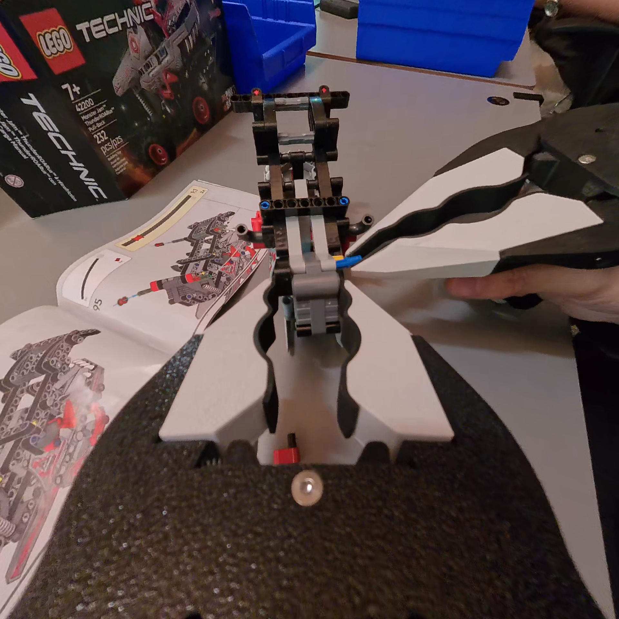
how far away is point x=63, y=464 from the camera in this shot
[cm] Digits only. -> 14.3
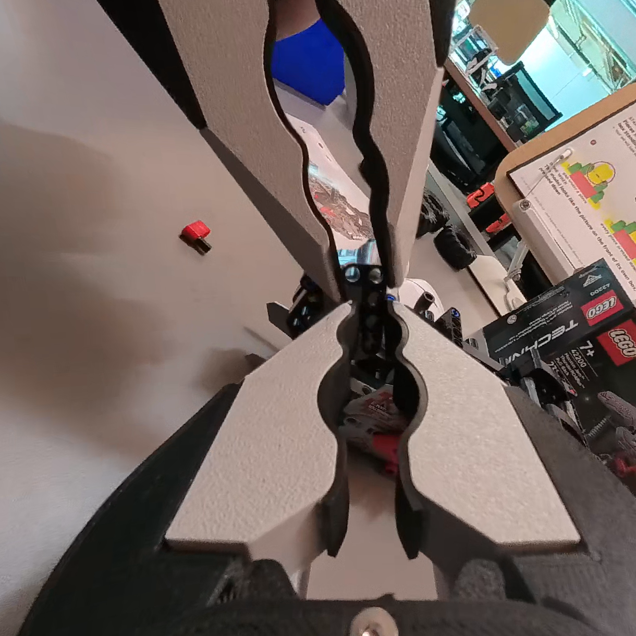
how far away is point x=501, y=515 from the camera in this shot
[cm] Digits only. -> 6.2
